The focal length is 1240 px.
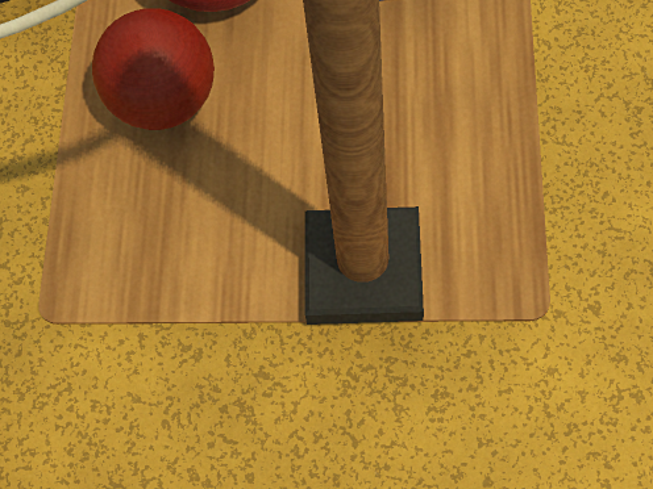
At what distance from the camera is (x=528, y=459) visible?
0.523 meters

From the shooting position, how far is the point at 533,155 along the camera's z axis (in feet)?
1.907

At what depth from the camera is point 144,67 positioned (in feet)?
1.811

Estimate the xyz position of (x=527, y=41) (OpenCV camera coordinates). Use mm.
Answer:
(99, -100, 608)

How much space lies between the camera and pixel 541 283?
55.4cm

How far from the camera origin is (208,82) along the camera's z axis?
573 mm

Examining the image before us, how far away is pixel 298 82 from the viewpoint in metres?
0.606

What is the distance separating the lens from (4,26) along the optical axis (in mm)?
384

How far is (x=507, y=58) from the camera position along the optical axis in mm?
605

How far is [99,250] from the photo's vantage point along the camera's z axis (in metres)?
0.574
